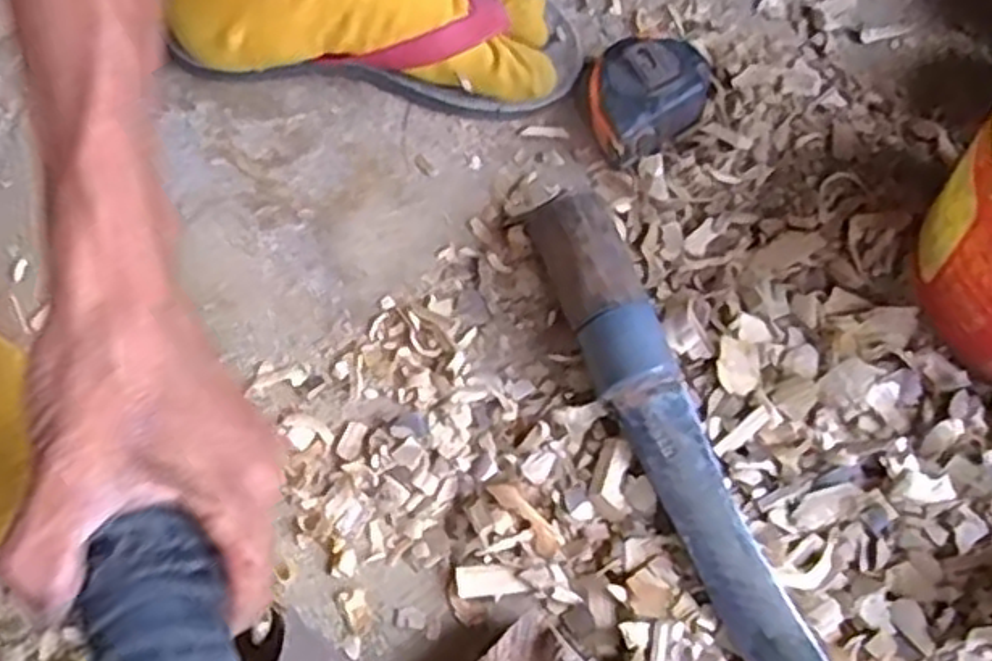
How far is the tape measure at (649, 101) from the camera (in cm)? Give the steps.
Edges: (627, 37), (627, 167)
Actual size ≈ 7.2 cm
Size in the image = 167 - 37 = 130 px
Focal length ≈ 950 px
Distance from the camera = focal length · actual size / size in the image = 950 · 7.2 / 130 = 52.6 cm
